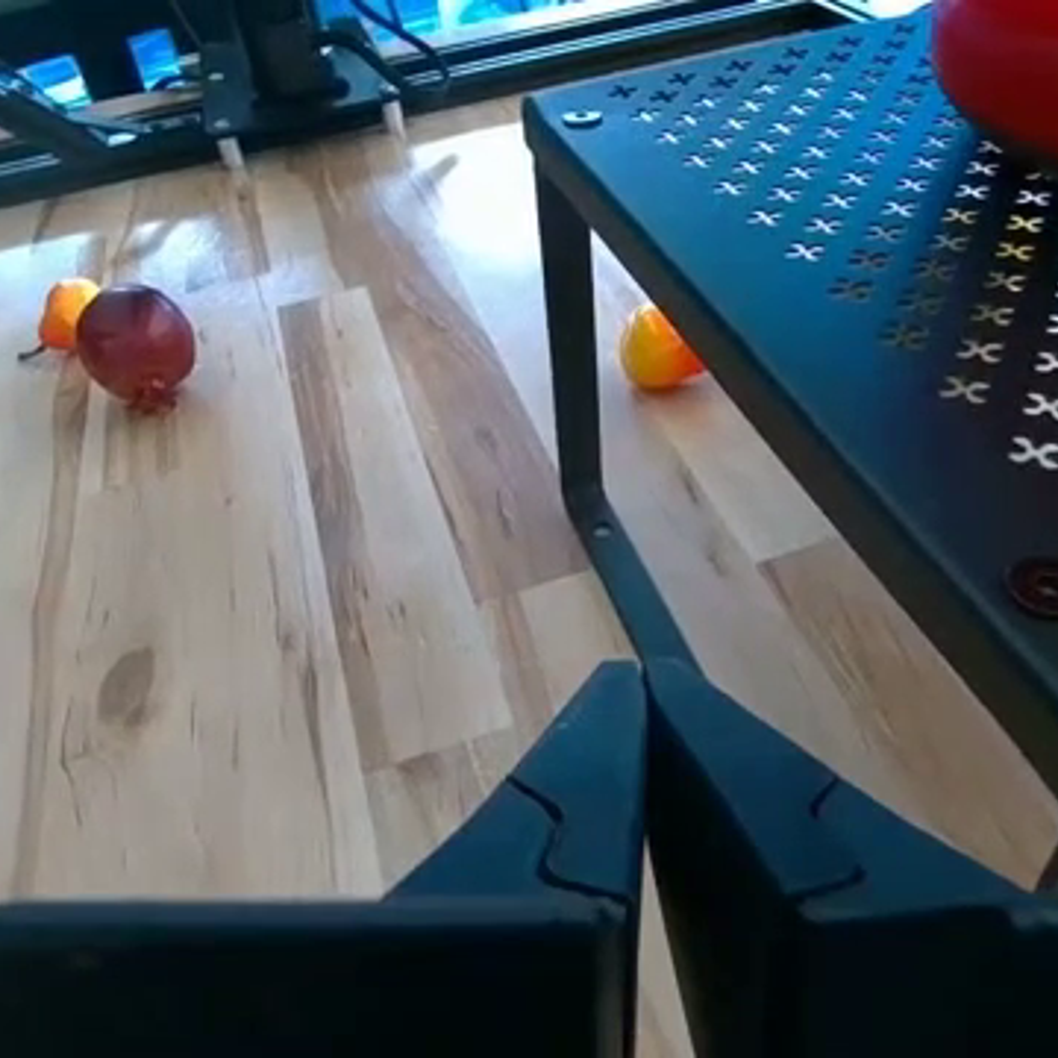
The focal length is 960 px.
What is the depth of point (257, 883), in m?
0.24
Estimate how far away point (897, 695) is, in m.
0.26
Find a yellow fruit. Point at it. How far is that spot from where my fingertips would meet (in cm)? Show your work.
Where the fingertips would meet: at (652, 695), depth ~ 10.9 cm
Yellow fruit: at (656, 357), depth ~ 37.0 cm
Forward = object depth - fingertip depth = 37.0 - 10.9 = 26.1 cm
Right of the fingertips ~ 2.7 cm
Down from the fingertips ~ -8.6 cm
Straight-line distance = sqrt(forward**2 + right**2 + down**2) = sqrt(26.1**2 + 2.7**2 + (-8.6)**2) = 27.6 cm
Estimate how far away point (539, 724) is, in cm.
26.9
